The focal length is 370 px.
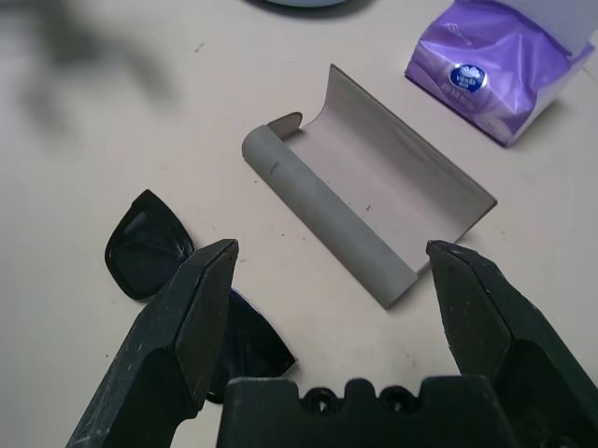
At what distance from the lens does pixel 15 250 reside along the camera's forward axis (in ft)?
0.71

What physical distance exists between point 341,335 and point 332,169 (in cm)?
12.2

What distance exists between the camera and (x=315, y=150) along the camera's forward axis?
28.3 centimetres

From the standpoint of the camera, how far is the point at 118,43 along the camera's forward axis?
32.2cm

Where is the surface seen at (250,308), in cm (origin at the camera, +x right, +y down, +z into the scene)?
(-2.5, 4.7, 19.8)

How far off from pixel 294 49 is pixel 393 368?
290 mm

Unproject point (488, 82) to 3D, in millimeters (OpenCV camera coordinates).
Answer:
(153, -111, 291)

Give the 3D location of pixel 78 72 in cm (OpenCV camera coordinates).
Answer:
(-18.0, -12.3, 29.8)

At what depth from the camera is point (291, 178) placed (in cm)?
24.0

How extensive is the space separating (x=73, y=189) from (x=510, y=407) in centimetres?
26.4

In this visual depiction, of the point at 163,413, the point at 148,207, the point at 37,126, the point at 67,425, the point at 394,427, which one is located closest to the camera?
the point at 394,427

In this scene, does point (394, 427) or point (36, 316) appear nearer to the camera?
point (394, 427)

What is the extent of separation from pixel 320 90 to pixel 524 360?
0.952 feet

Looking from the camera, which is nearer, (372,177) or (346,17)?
(372,177)

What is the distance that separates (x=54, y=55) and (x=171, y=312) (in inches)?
12.81

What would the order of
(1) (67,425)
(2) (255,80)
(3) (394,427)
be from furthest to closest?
(2) (255,80), (1) (67,425), (3) (394,427)

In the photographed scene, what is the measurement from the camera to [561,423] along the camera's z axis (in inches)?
2.55

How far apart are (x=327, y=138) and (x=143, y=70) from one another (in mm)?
168

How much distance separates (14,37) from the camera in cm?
30.8

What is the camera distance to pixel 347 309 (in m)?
0.23

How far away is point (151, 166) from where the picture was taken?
0.26m

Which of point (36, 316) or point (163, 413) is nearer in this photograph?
point (163, 413)

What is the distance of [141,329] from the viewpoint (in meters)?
0.08
